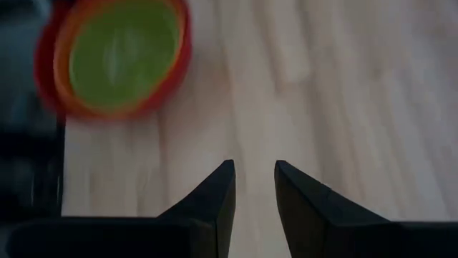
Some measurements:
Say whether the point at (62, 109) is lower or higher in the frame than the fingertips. higher
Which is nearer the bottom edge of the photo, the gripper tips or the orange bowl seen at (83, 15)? the gripper tips
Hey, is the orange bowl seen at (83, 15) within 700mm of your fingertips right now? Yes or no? yes
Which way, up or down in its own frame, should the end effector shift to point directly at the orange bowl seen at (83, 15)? up
